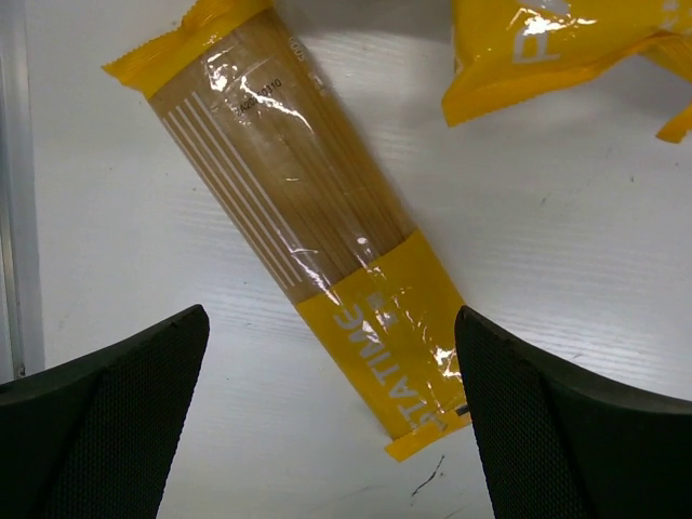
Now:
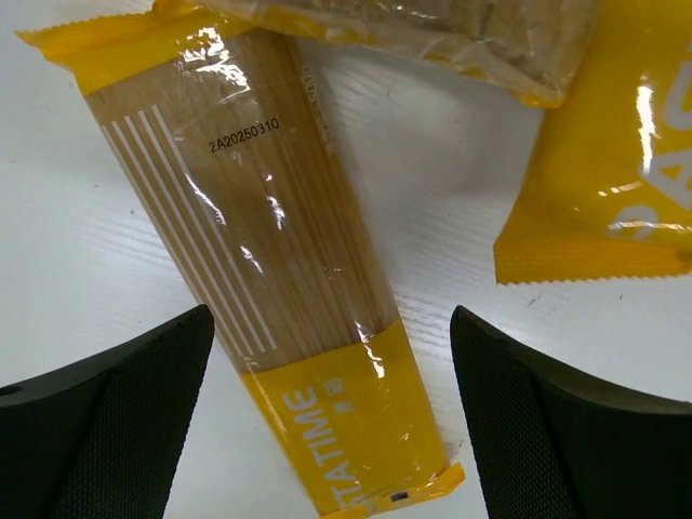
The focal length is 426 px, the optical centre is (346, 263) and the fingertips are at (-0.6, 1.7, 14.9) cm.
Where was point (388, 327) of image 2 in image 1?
[409, 236]
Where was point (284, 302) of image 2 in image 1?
[318, 230]
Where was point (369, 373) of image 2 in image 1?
[402, 282]
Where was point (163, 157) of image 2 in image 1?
[206, 129]
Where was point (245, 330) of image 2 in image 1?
[293, 261]
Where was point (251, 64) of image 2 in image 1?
[252, 44]
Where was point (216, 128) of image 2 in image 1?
[238, 96]
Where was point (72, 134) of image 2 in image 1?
[145, 137]
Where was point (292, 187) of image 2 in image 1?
[301, 129]
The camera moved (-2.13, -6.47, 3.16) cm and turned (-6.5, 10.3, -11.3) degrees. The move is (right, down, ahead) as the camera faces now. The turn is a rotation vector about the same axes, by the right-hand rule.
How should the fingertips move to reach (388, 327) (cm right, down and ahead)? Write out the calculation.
Same point in image 1: (409, 236)
Lens distortion: small
Without the rotation = (409, 236) rotated by (6.5, -10.3, 11.3) degrees = (342, 193)
Parallax in y = 193 - 327 = -134 px
Pixels from centre = 193 - 263 = -70 px
Depth = (focal length * move down - pixels from centre * move ahead) / parallax = (426 * (-6.47) - (-70) * 3.16) / (-134) = (-2756.22 - (-221.2)) / (-134) = -2535.02 / (-134) = 18.9 cm
Right of the camera = (x - centre x) * depth / focal length = (388 - 346) * 18.9 / 426 = 1.9 cm
Down from the camera = (y - centre y) * depth / focal length = (327 - 263) * 18.9 / 426 = 2.8 cm
Offset = (right, down, depth) - fingertips = (1.9, 2.8, 18.9) - (-0.6, 1.7, 14.9) = (2.5, 1.1, 4.0) cm
Between the fingers? no
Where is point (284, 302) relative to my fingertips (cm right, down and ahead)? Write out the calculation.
Same point in image 1: (318, 230)
Lens distortion: small
Without the rotation = (318, 230) rotated by (6.5, -10.3, 11.3) degrees = (251, 166)
Parallax in y = 166 - 302 = -136 px
Pixels from centre = 166 - 263 = -97 px
Depth = (focal length * move down - pixels from centre * move ahead) / parallax = (426 * (-6.47) - (-97) * 3.16) / (-136) = (-2756.22 - (-306.52)) / (-136) = -2449.7 / (-136) = 18.0 cm
Right of the camera = (x - centre x) * depth / focal length = (284 - 346) * 18.0 / 426 = -2.6 cm
Down from the camera = (y - centre y) * depth / focal length = (302 - 263) * 18.0 / 426 = 1.6 cm
Offset = (right, down, depth) - fingertips = (-2.6, 1.6, 18.0) - (-0.6, 1.7, 14.9) = (-2.0, -0.1, 3.1) cm
Between the fingers? no
